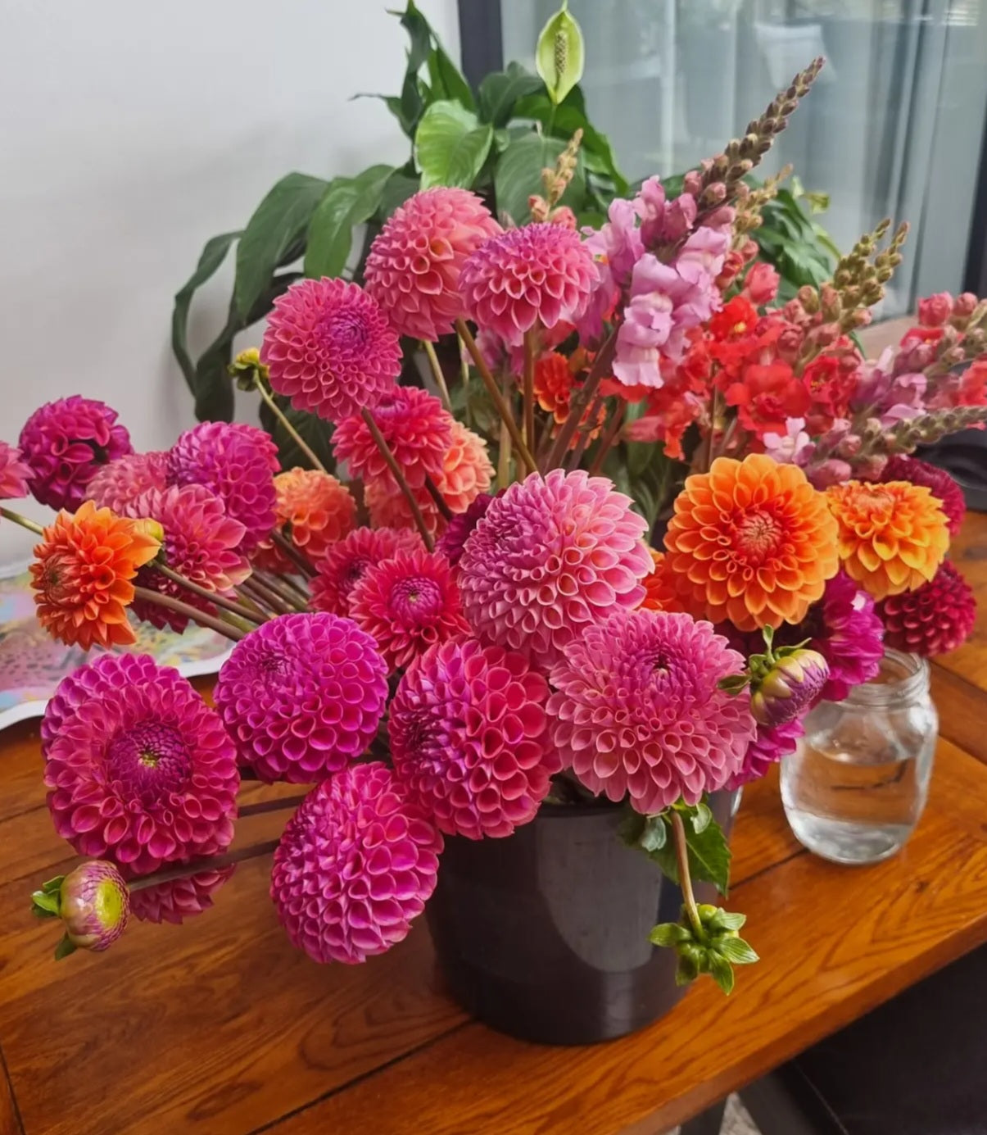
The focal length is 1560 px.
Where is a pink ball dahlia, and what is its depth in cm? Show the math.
Location: (140, 769)
Endpoints: (88, 666), (185, 860)
Size in the image = √((185 − 88)² + (860 − 666)²) = 217 px
True size ≈ 10.3 cm
Depth = focal length × true size ÷ size in the image = 1560 × 10.3 ÷ 217 = 74.0 cm
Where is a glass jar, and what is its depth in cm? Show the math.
Location: (863, 766)
Endpoints: (822, 857), (913, 655)
Size in the image = √((913 − 822)² + (857 − 655)²) = 222 px
True size ≈ 15.5 cm
Depth = focal length × true size ÷ size in the image = 1560 × 15.5 ÷ 222 = 108.9 cm
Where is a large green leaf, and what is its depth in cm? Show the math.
Location: (186, 295)
Endpoints: (188, 388), (215, 236)
Size in the image = √((215 − 188)² + (388 − 236)²) = 154 px
True size ≈ 16.4 cm
Depth = focal length × true size ÷ size in the image = 1560 × 16.4 ÷ 154 = 166.1 cm
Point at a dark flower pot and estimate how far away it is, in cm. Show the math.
Location: (559, 926)
Endpoints: (433, 937), (715, 899)
Size in the image = √((715 − 433)² + (937 − 899)²) = 285 px
True size ≈ 16.4 cm
Depth = focal length × true size ÷ size in the image = 1560 × 16.4 ÷ 285 = 89.8 cm
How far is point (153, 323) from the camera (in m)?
1.766
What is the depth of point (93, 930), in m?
0.703
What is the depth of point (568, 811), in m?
0.822
